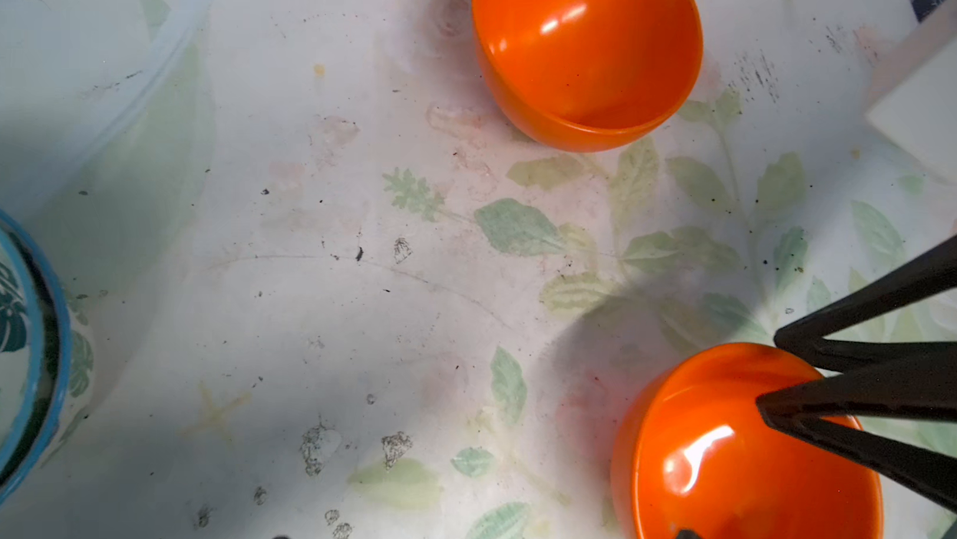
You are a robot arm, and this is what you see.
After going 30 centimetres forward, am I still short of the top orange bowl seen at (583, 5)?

No

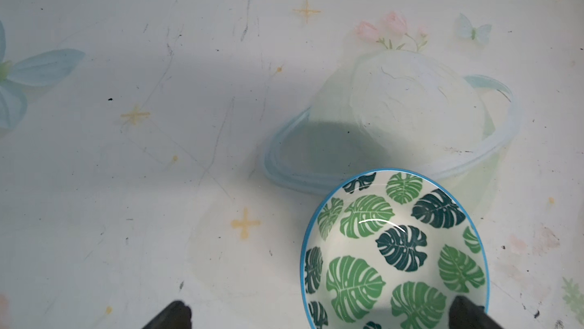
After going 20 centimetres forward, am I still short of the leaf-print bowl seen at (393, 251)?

No

